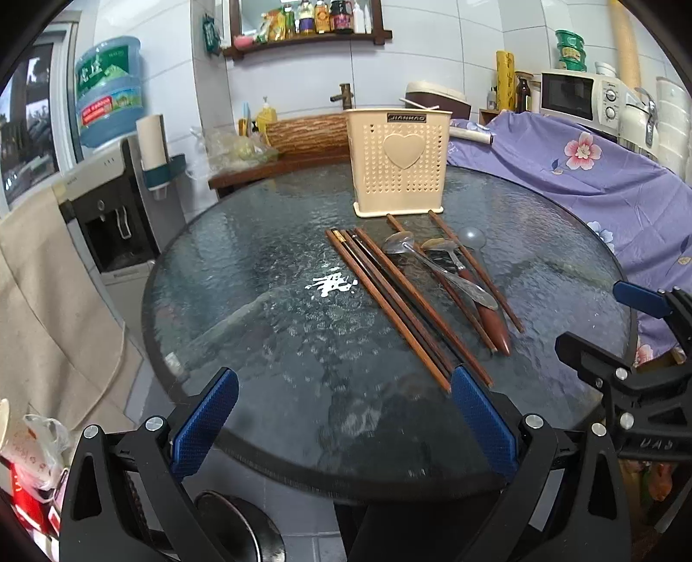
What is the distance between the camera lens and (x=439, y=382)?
161mm

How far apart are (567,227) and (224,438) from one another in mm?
557

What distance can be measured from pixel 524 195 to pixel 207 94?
1.091m

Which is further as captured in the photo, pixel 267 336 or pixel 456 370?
pixel 267 336

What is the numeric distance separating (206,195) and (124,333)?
662mm

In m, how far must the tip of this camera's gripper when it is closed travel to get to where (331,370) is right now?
0.054

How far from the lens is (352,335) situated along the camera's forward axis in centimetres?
20.4

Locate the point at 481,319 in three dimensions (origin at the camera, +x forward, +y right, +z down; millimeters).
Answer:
(190, 107, 22)

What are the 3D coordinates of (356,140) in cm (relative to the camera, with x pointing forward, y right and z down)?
(29.9, 1.4, -19.2)

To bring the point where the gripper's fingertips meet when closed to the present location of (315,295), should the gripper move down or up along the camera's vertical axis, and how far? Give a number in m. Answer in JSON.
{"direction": "up", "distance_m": 0.031}

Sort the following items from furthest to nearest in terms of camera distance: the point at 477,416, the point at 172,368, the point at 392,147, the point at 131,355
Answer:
the point at 131,355 > the point at 392,147 > the point at 172,368 > the point at 477,416

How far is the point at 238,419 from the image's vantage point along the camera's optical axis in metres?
0.150

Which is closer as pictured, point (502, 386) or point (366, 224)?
point (502, 386)

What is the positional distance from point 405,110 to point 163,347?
1.246ft

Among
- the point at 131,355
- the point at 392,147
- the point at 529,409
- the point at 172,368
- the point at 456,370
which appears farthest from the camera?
the point at 131,355

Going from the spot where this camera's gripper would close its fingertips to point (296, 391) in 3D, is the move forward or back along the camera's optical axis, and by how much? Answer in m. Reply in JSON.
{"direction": "forward", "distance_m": 0.037}

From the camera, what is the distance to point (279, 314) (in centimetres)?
22.9

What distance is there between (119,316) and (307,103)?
125.6cm

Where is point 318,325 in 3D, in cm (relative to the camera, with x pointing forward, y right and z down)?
(21.5, -2.3, 2.8)

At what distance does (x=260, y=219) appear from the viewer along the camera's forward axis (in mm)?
408

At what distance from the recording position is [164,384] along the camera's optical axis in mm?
169

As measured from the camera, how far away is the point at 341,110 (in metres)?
1.062

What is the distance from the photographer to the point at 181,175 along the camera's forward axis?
79.4 cm

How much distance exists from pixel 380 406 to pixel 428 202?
12.16 inches

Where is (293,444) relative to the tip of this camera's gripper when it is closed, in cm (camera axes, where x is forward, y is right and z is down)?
(0.7, -3.1, 5.6)

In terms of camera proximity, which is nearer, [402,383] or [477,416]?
[477,416]

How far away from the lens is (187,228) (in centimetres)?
42.6
